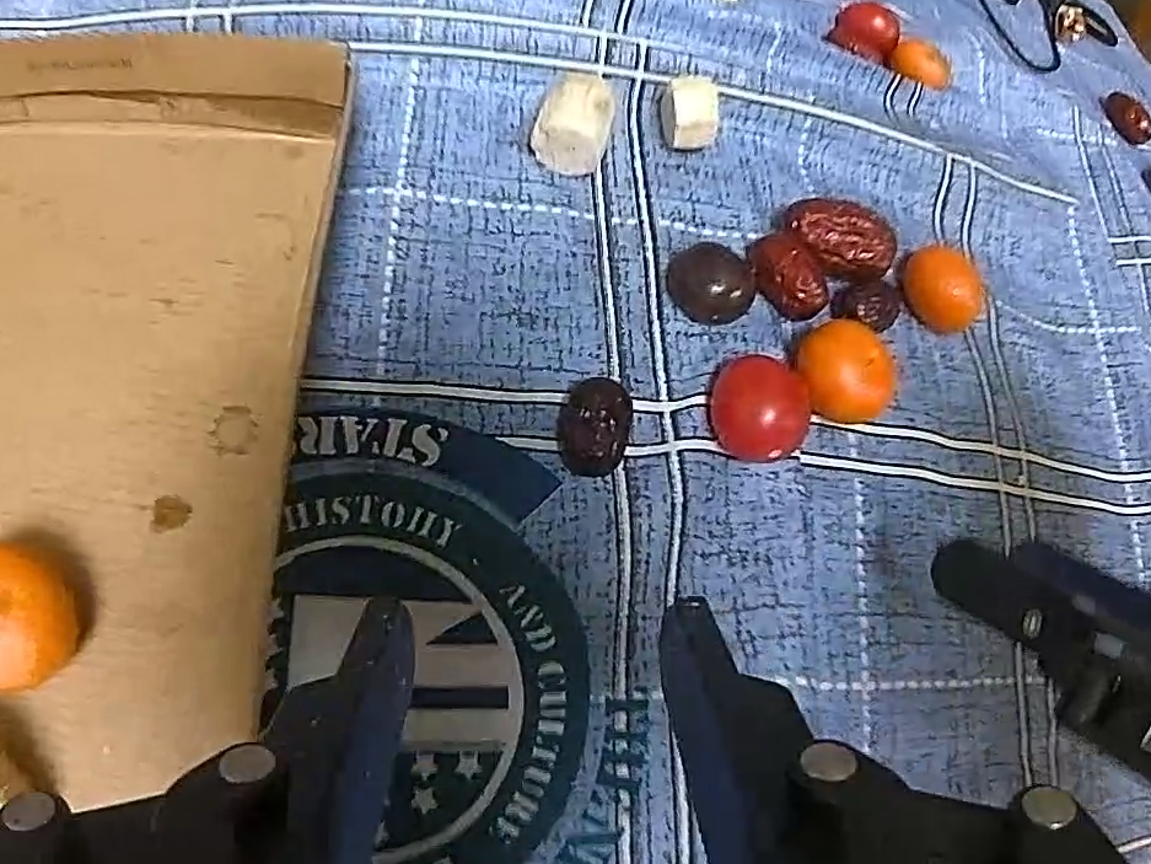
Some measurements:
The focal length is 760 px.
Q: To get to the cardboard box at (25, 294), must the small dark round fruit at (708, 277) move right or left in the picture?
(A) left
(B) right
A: (A) left
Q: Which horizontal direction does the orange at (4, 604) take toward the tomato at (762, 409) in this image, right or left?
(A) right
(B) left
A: (A) right
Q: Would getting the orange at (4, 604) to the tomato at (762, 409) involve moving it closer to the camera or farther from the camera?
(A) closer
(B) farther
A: (B) farther
